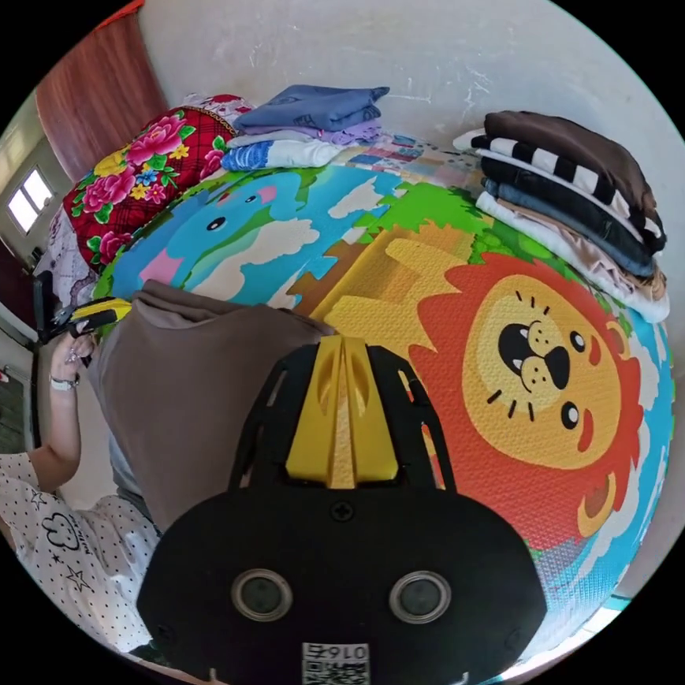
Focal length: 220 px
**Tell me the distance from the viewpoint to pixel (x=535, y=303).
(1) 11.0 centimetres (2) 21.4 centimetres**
(2)

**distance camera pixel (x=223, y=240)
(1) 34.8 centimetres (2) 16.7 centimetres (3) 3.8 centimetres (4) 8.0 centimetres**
(1)

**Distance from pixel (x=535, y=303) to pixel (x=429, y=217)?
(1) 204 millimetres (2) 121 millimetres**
(1)

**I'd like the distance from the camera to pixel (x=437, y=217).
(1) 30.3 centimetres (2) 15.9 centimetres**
(1)

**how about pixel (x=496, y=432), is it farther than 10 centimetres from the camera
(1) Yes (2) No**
(1)

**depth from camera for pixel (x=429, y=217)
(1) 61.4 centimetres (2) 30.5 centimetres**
(2)

